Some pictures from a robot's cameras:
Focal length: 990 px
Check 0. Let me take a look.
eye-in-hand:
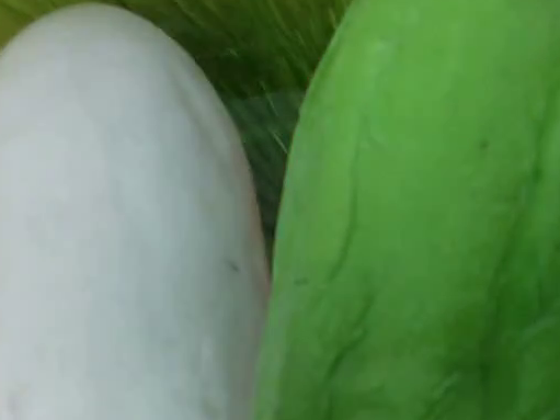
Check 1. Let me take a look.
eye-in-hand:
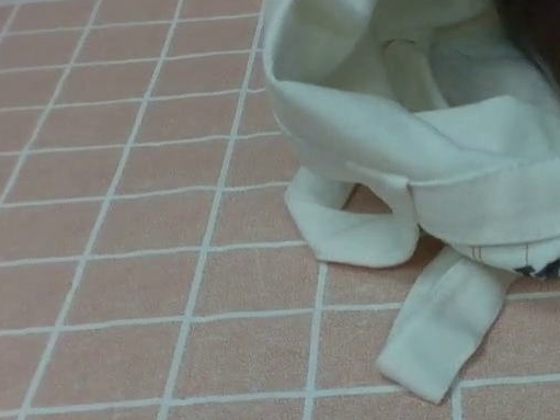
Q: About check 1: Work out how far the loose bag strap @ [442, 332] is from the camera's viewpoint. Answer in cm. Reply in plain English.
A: 31.9 centimeters from the camera.
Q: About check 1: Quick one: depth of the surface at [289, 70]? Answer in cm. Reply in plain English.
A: Estimated at 33.1 centimeters.
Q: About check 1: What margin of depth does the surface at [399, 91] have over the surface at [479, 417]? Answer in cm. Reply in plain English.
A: 9.6 centimeters.
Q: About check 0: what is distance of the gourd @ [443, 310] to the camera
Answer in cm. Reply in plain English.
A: That's 9.6 centimeters.
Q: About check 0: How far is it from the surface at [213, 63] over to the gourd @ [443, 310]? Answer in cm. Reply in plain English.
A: That's roughly 11.4 centimeters.
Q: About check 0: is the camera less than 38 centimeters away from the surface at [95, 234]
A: yes
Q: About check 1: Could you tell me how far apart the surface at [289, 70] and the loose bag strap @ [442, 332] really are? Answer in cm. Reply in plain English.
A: 10.0 centimeters
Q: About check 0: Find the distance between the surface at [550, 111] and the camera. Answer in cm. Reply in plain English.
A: 9.9 centimeters from the camera.
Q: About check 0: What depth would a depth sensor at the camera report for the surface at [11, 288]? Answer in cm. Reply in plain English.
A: It's 15.9 centimeters away.
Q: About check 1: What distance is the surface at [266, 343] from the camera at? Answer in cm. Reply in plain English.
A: Looks like 33.3 centimeters.
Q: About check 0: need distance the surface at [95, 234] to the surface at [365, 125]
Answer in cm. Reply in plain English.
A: Roughly 7.1 centimeters.
